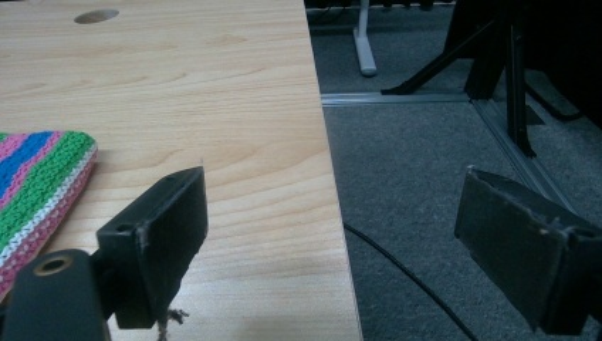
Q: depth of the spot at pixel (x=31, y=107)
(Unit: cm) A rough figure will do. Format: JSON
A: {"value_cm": 23}
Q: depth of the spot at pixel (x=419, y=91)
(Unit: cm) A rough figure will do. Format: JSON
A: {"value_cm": 129}
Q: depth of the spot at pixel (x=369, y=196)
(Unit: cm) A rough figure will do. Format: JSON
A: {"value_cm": 90}
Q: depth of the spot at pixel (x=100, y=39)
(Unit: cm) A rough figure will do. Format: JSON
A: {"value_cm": 32}
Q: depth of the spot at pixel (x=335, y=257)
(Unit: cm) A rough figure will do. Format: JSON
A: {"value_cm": 13}
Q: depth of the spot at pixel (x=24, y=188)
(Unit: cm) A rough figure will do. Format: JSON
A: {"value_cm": 14}
